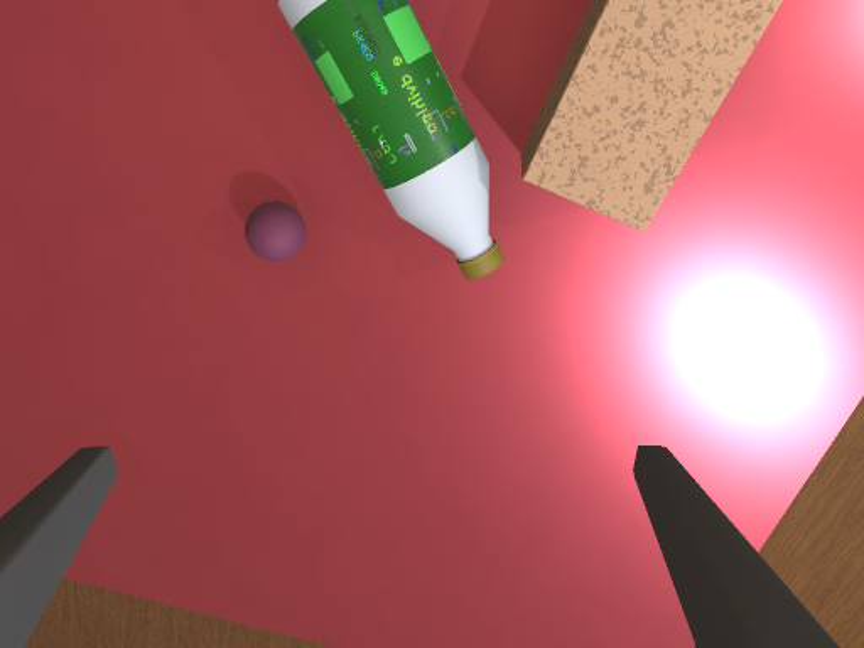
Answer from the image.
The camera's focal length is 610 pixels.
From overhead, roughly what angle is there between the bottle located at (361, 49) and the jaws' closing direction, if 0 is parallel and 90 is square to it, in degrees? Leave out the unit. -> 61
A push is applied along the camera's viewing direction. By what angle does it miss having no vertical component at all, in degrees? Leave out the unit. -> 62
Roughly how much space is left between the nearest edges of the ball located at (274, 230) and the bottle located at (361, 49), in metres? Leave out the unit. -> 0.069
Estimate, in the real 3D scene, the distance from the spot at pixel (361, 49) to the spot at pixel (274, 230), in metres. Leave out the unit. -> 0.137
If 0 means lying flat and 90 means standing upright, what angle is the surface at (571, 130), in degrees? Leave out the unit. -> 0
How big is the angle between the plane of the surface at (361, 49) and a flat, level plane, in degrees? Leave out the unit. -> 7
